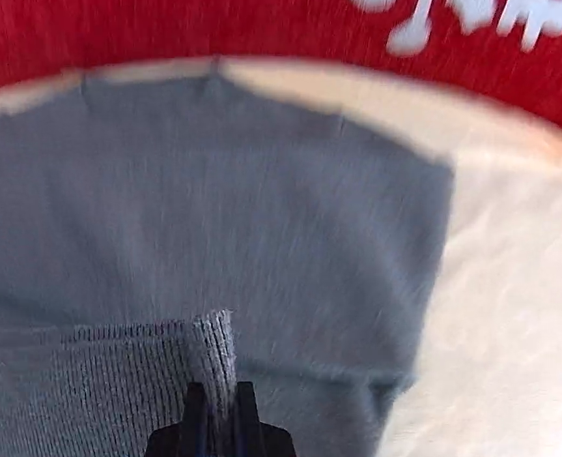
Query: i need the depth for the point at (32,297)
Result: About 20.4 cm.
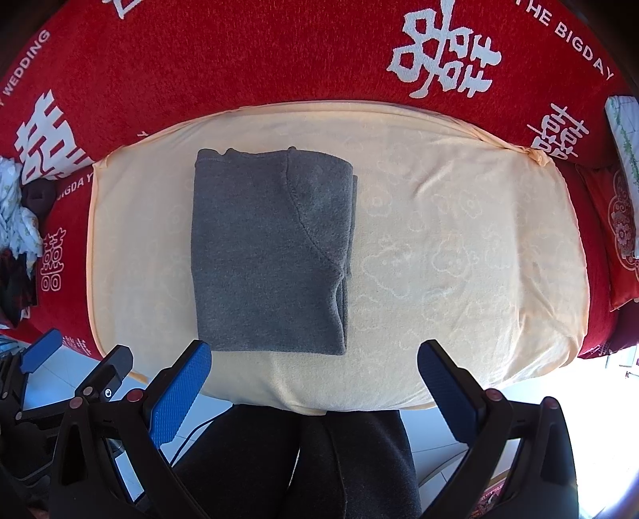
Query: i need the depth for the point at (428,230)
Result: About 32.9 cm.
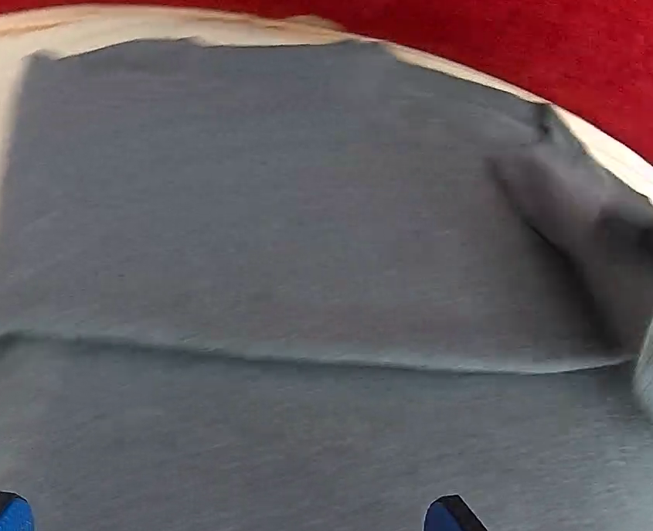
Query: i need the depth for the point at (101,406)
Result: About 14.9 cm.
